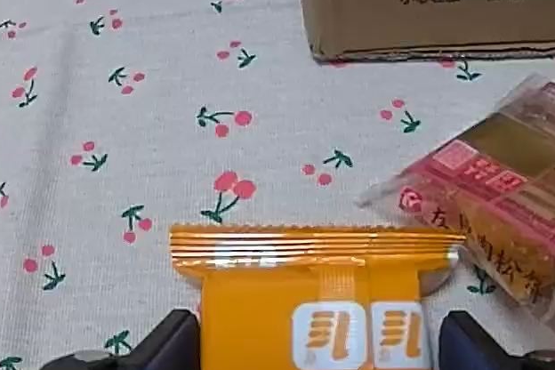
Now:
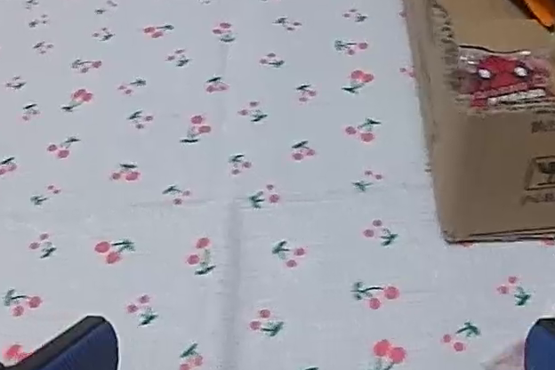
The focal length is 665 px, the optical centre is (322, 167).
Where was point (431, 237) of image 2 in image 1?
[298, 58]
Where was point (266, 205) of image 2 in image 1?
[107, 30]
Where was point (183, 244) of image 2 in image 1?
[10, 77]
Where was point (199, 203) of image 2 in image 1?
[34, 33]
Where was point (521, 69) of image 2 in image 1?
out of view
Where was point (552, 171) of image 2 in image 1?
out of view
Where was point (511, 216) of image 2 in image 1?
[393, 22]
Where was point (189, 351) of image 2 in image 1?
out of view
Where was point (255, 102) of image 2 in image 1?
out of view
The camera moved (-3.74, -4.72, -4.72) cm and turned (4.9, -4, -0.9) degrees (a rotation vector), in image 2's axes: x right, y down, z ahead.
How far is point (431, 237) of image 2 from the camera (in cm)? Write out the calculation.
Same point in image 1: (298, 58)
Lens distortion: small
Corrected for the turn = (298, 58) rotated by (-4.9, 4, 0.9) degrees = (346, 116)
Parallax in y = 116 - 237 = -121 px
Pixels from centre = 116 - 167 = -51 px
Depth = (focal length * move down - pixels from centre * move ahead) / parallax = (665 * (-4.72) - (-51) * (-4.72)) / (-121) = (-3138.8 - 240.72) / (-121) = -3379.52 / (-121) = 27.9 cm
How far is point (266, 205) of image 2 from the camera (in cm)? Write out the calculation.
Same point in image 1: (107, 30)
Lens distortion: too large to triangulate
Depth by eye: about 28.7 cm
